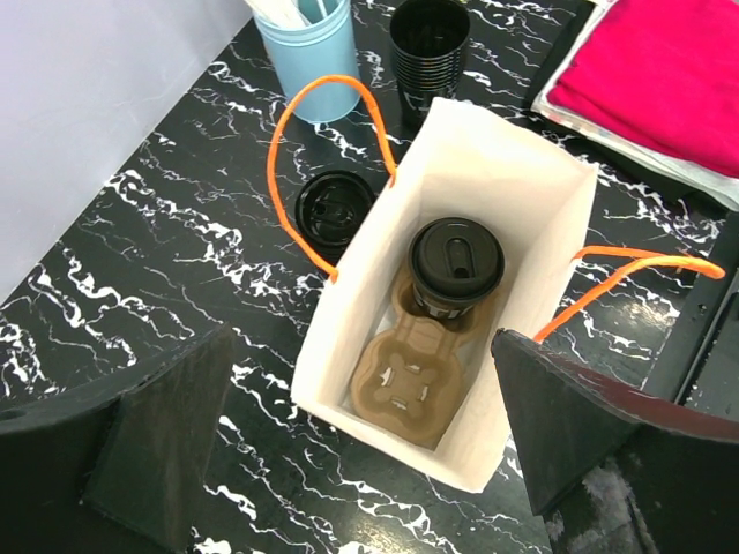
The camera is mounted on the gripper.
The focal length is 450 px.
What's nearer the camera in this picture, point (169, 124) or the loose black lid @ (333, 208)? The loose black lid @ (333, 208)
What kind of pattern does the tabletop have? It has a marble pattern of white veins on black.
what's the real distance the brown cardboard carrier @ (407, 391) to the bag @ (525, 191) 10.4 in
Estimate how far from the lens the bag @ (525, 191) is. 13.2 in
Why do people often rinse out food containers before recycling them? Rinsing removes leftover food that could smell, attract pests or spoil other recyclables.
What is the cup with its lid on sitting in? A brown carrier inside the bag
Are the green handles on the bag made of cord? The bag's handles look like cord, but they are orange, not green.
